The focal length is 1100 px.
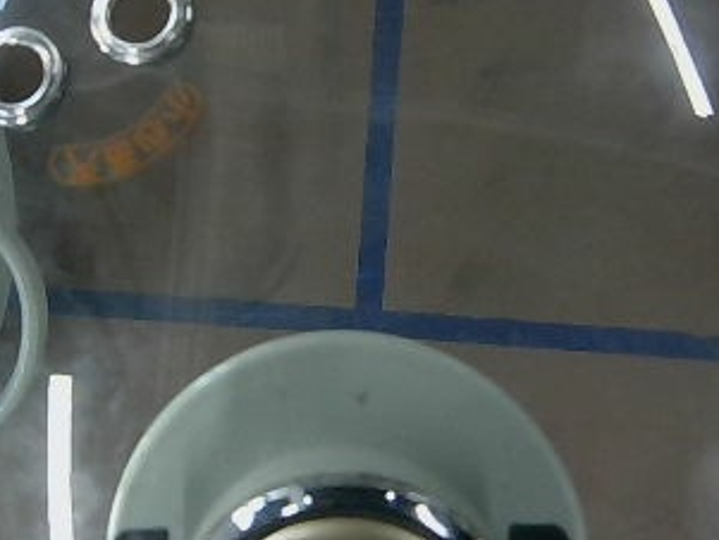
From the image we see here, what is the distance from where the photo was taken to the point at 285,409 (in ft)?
0.512

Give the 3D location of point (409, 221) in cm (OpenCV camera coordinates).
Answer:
(1.8, -1.8, 40.8)

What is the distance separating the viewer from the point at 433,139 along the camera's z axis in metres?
0.401

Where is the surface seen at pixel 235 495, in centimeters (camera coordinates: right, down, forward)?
(-1.7, 3.0, 15.0)

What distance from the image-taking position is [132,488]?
153mm

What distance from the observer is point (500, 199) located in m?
0.407

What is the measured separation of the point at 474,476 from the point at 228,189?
0.811 ft

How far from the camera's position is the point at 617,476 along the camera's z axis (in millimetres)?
430

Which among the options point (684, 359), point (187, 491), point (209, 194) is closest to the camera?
point (187, 491)

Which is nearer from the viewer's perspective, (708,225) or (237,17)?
(237,17)

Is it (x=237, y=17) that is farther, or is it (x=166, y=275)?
(x=166, y=275)

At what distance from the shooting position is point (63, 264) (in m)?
0.367

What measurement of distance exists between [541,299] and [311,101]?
0.112 m

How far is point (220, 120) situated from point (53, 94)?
115mm

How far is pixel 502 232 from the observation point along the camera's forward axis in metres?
0.410

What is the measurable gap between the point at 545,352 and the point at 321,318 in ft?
0.277

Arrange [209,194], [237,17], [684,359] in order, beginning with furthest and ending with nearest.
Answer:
1. [684,359]
2. [209,194]
3. [237,17]

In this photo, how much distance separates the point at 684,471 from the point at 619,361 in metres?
0.048

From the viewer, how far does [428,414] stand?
0.520 ft

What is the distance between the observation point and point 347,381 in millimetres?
159

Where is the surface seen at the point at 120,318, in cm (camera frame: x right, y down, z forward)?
(-8.7, 1.8, 39.7)

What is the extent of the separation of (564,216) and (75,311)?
0.592ft

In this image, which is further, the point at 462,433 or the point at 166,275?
the point at 166,275
